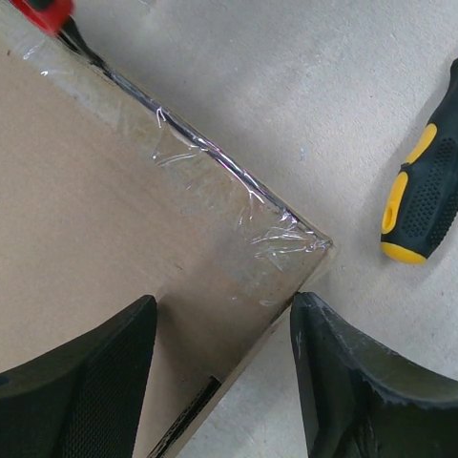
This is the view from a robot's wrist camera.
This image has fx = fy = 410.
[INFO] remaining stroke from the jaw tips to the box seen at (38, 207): 33 mm
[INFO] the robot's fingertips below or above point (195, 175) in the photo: Below
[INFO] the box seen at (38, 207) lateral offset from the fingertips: Left by 75 mm
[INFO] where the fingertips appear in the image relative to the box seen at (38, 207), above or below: Below
